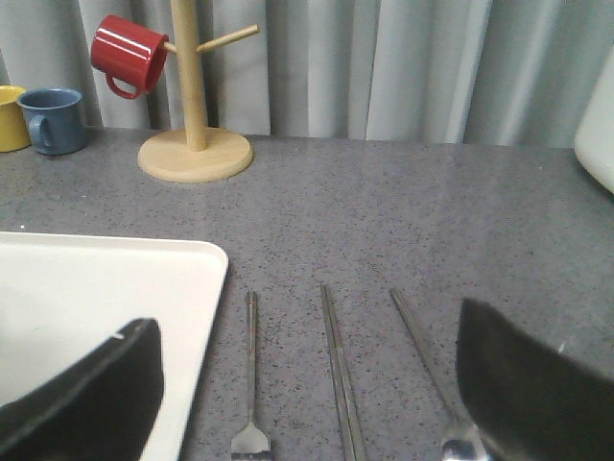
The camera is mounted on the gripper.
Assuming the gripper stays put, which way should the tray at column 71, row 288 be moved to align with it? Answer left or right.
right
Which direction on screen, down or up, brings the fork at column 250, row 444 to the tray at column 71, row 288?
up
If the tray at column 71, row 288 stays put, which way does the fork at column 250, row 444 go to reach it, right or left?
left
